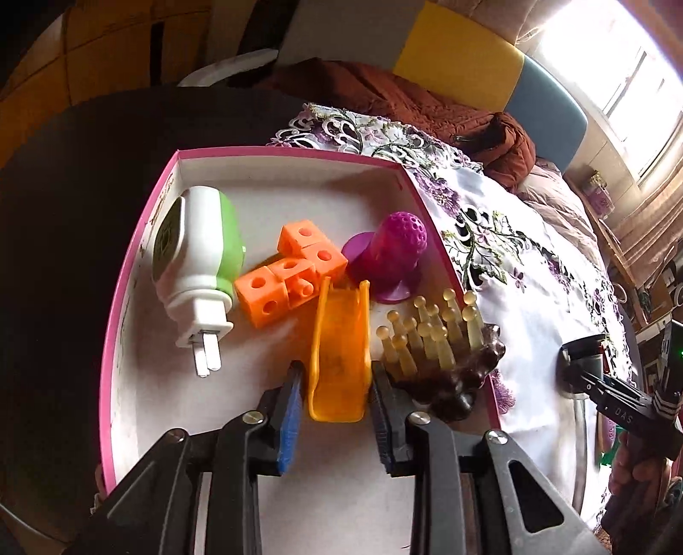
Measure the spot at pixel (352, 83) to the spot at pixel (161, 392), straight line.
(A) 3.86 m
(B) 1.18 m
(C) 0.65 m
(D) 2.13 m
C
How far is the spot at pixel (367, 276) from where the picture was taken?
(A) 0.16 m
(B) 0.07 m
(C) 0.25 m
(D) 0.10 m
A
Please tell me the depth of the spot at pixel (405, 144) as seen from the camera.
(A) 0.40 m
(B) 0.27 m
B
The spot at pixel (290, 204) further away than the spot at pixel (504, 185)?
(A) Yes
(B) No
B
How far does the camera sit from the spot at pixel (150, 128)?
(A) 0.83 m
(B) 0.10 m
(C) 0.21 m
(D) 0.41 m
C
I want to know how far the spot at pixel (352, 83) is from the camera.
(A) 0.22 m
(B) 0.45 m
B
